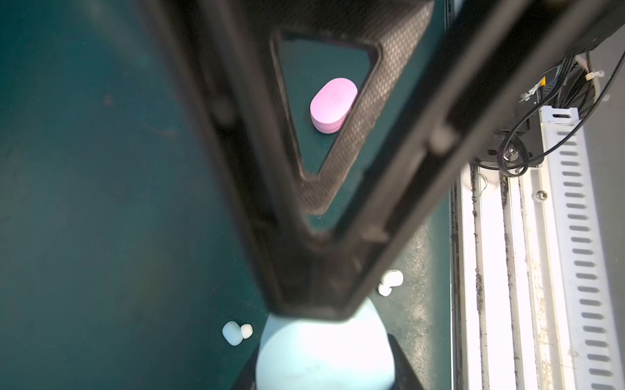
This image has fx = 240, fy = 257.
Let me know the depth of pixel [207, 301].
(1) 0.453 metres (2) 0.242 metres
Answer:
(2) 0.242 metres
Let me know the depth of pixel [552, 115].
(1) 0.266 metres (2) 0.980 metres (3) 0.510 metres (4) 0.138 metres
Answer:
(1) 0.266 metres
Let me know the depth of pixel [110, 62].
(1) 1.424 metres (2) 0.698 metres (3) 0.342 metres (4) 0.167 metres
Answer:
(3) 0.342 metres
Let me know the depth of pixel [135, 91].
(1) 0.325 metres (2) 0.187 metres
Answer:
(1) 0.325 metres
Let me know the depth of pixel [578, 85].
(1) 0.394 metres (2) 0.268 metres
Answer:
(2) 0.268 metres
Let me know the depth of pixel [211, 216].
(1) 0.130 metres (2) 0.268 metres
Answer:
(2) 0.268 metres
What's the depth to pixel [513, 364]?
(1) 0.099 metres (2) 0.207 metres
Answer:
(2) 0.207 metres
